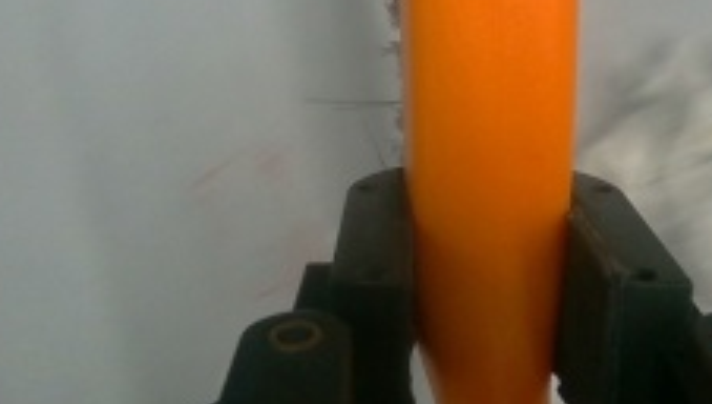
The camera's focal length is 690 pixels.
- I need to know: is point 527,146 nearer the camera than point 704,194 is?
- yes
- I need to know: is the orange brush near 493,48 nearer the camera than point 149,39 is?
- yes
- I need to know: is point 272,200 nearer the camera than point 420,20 is?
- no
- distance from the orange brush near 493,48 to point 420,20?
- 1.0 centimetres
- Find the distance between point 574,361 and the camera.
- 8.6 centimetres
- I want to know how far point 537,399 is from the camera.
- 9.4 centimetres
- what is distance between point 574,361 and point 149,39
- 19.5 centimetres
- Point 272,200 is how far from point 537,399?
- 14.0 centimetres
